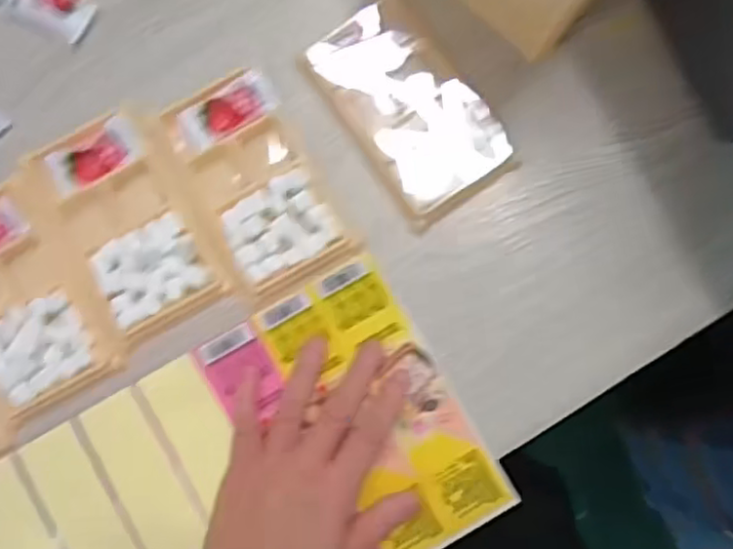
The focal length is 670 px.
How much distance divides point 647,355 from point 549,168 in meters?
0.128

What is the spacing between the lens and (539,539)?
52.3 cm

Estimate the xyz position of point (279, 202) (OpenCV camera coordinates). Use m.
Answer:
(-0.053, -0.043, 0.408)

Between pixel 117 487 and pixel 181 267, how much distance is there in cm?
13.3

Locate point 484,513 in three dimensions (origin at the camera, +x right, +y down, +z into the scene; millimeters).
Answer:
(68, 140, 389)

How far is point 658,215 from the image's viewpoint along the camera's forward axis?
42.8 cm

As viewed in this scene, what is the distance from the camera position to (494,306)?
0.414 meters

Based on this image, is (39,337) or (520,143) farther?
(520,143)

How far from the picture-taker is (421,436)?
1.296 ft

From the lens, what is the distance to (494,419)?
0.401 metres

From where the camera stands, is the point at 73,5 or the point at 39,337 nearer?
the point at 39,337

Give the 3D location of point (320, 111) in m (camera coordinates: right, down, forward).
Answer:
(-0.029, -0.100, 0.423)

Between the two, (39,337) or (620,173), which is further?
(620,173)

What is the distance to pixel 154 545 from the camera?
1.248 feet

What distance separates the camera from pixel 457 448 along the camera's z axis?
39.2cm

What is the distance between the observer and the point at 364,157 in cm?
42.0

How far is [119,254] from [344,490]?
0.630ft

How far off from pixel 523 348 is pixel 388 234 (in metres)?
0.107

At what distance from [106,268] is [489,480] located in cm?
25.9

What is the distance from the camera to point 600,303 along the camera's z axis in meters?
0.414

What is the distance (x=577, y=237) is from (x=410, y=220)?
0.103m
